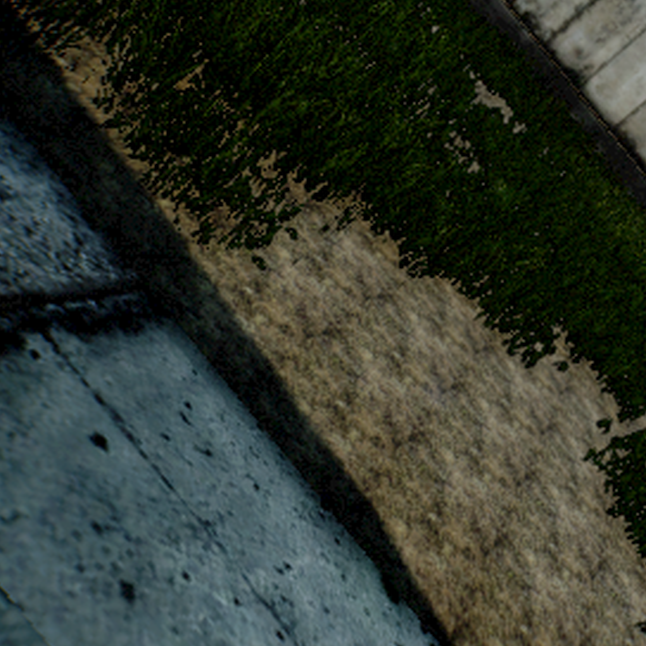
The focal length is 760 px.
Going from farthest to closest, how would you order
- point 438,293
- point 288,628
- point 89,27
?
1. point 438,293
2. point 89,27
3. point 288,628

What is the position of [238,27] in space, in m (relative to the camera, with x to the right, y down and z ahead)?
(-0.69, -2.65, 6.92)

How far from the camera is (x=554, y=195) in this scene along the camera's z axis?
11536mm

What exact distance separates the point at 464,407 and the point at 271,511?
2703 millimetres

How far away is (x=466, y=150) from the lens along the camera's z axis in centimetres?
1020

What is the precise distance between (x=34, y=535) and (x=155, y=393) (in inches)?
50.4

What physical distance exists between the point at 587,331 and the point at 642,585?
3.30 meters

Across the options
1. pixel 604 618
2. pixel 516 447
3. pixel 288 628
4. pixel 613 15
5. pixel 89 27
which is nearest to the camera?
pixel 288 628

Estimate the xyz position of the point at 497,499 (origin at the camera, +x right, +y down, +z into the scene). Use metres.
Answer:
(1.40, 1.38, 5.90)

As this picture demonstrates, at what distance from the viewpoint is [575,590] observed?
5.88m

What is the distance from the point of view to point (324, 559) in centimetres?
421

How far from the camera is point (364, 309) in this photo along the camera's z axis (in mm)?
6244

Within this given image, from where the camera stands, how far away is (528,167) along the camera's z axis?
11.5m

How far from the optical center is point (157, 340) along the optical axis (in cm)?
443

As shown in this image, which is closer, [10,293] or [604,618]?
[10,293]

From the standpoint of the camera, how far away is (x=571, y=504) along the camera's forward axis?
21.8ft

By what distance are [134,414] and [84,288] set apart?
81 centimetres

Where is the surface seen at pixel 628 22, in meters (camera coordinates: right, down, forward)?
(6.63, -6.54, 15.21)

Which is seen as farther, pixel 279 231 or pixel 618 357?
pixel 618 357

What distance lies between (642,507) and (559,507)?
1.52 m

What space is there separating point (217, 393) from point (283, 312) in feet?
3.66

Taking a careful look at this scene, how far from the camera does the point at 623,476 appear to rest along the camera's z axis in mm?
7308

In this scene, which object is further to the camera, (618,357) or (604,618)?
(618,357)
